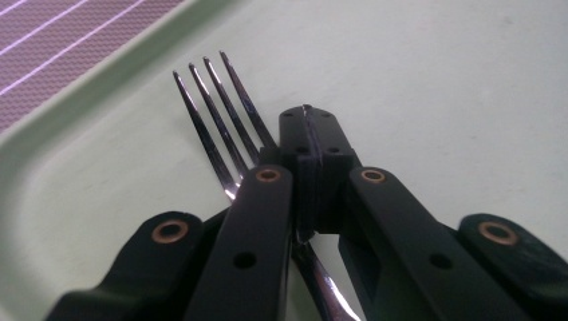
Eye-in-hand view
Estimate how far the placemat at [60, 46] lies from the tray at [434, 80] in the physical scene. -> Approximately 14.5 cm.
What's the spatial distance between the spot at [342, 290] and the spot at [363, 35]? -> Approximately 9.9 cm.
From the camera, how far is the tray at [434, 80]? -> Approximately 12.0 cm.
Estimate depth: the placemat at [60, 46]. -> Approximately 10.4 cm.
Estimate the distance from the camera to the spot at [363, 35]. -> Approximately 11.9 cm.
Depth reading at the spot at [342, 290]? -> Approximately 9.7 cm.
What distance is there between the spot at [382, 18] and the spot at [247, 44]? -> Approximately 5.9 cm.
